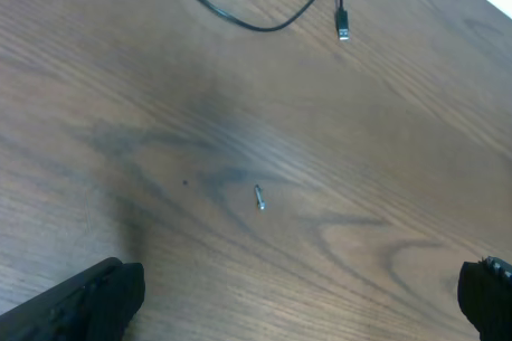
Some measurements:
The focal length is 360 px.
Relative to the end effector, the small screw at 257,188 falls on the left.
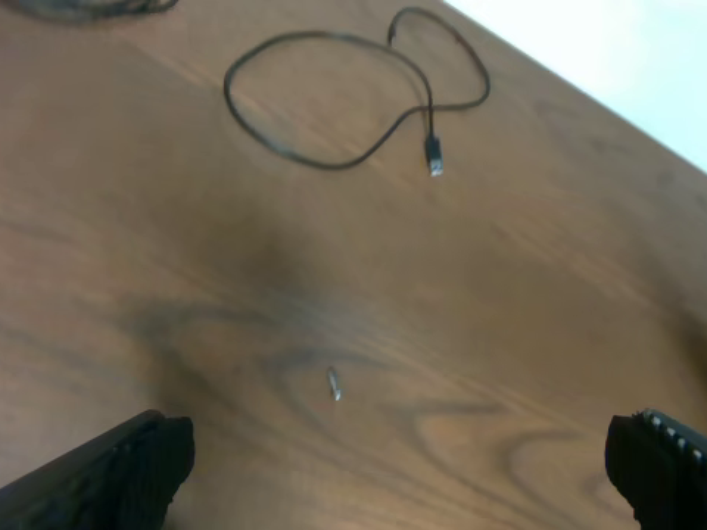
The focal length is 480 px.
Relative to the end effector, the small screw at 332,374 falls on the left.
